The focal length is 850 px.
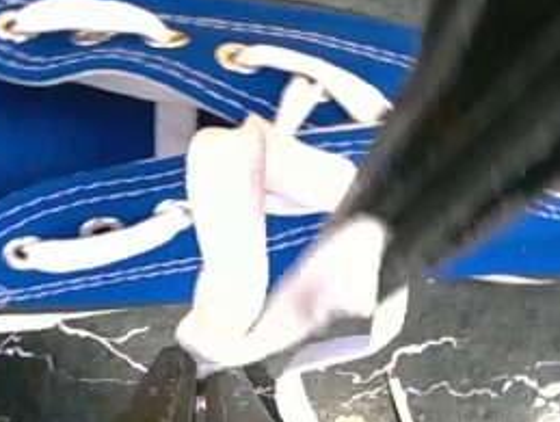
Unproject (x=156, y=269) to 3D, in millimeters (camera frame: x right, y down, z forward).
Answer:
(-28, 13, 189)

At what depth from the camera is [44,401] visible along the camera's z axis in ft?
0.727

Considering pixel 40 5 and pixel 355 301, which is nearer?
pixel 355 301

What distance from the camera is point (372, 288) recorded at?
111 mm

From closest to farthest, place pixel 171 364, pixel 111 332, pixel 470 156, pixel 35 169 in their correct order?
pixel 470 156, pixel 171 364, pixel 35 169, pixel 111 332

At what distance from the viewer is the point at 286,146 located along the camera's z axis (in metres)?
0.175

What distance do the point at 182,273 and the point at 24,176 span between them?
42 mm

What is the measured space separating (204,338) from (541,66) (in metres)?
0.070

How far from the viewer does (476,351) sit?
0.269 m

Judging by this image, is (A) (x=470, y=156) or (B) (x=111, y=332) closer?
(A) (x=470, y=156)

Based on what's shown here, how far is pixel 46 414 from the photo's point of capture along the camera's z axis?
0.727 feet

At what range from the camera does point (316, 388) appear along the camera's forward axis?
0.821 feet

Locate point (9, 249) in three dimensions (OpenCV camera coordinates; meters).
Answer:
(-0.057, 0.008, 0.174)

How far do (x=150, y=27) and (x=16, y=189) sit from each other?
0.143 ft

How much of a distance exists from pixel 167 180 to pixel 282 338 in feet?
0.194

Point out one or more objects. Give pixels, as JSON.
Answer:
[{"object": "white lace", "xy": [219, 226]}]

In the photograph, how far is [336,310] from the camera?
112 millimetres

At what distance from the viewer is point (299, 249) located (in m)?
0.183
